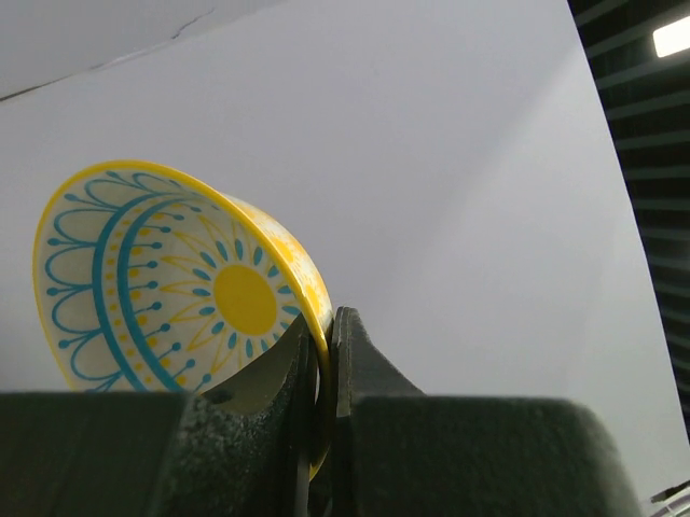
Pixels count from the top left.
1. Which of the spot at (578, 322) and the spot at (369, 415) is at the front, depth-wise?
The spot at (369, 415)
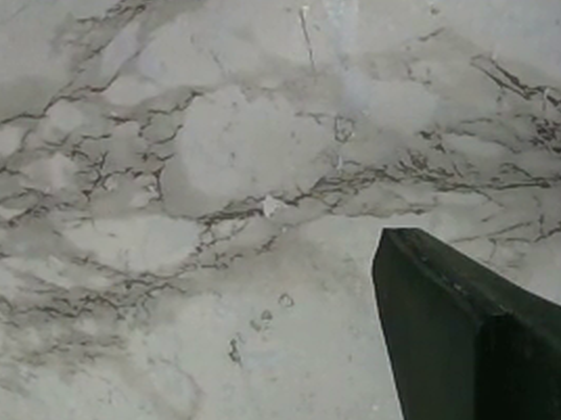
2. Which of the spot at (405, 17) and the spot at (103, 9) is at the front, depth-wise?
The spot at (405, 17)
